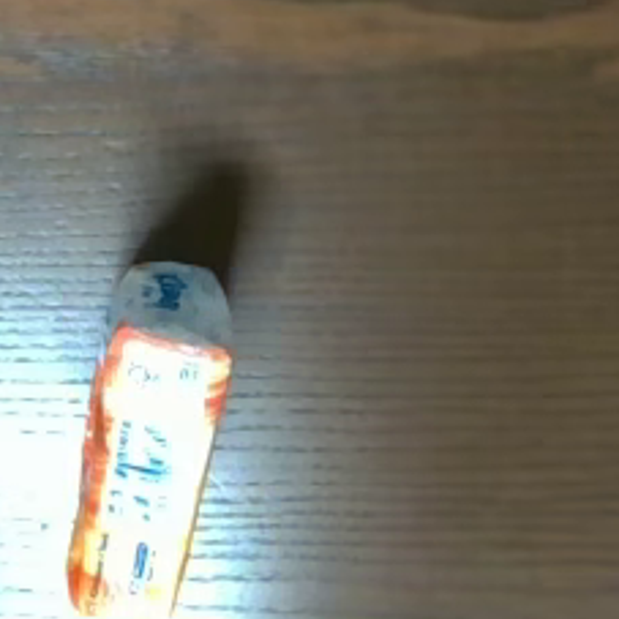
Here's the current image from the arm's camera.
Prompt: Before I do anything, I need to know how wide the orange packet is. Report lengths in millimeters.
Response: 27

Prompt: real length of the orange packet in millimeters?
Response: 84

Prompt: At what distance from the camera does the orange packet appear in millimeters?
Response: 186

